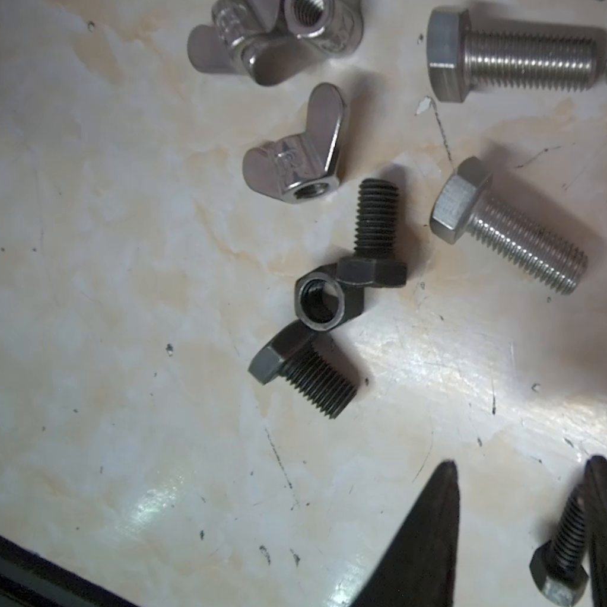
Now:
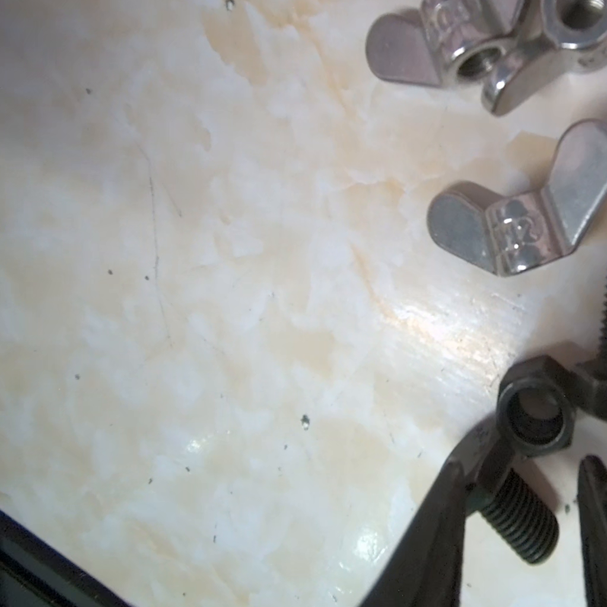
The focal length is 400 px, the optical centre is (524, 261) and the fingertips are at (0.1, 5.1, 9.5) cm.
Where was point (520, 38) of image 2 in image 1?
[285, 34]
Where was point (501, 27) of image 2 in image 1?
[264, 27]
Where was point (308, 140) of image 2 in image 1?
[156, 123]
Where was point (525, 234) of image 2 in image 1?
[289, 163]
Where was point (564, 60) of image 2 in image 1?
[310, 47]
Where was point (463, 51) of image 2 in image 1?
[237, 43]
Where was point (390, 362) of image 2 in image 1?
[230, 289]
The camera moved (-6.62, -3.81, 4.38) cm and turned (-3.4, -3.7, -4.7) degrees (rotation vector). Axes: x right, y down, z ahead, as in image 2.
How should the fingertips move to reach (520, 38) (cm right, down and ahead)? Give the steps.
Same point in image 1: (285, 34)
Lens distortion: small
Corrected for the turn = (285, 34) rotated by (3.4, 3.7, 4.7) degrees = (331, -8)
Shift in x = 331 − 520 = -189 px
Pixels from centre = 331 − 524 = -193 px
Depth = (focal length × move right − pixels from centre × move ahead) ÷ shift = (400 × (-6.62) − (-193) × 4.38) ÷ (-189) = (-2648 − (-845.34)) ÷ (-189) = -1802.66 ÷ (-189) = 9.5 cm
Right of the camera ≈ -0.1 cm
Down from the camera ≈ -4.9 cm
Offset = (right, down, depth) − fingertips = (-0.1, -4.9, 9.5) − (0.1, 5.1, 9.5) = (-0.2, -10.0, 0.0) cm
Between the fingers? no
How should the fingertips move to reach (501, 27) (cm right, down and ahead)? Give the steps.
Same point in image 1: (264, 27)
Lens distortion: small
Corrected for the turn = (264, 27) rotated by (3.4, 3.7, 4.7) degrees = (311, -16)
Shift in x = 311 − 501 = -190 px
Pixels from centre = 311 − 524 = -213 px
Depth = (focal length × move right − pixels from centre × move ahead) ÷ shift = (400 × (-6.62) − (-213) × 4.38) ÷ (-190) = (-2648 − (-932.94)) ÷ (-190) = -1715.06 ÷ (-190) = 9.0 cm
Right of the camera ≈ -0.5 cm
Down from the camera ≈ -4.9 cm
Offset = (right, down, depth) − fingertips = (-0.5, -4.9, 9.0) − (0.1, 5.1, 9.5) = (-0.6, -10.0, -0.5) cm
Between the fingers? no
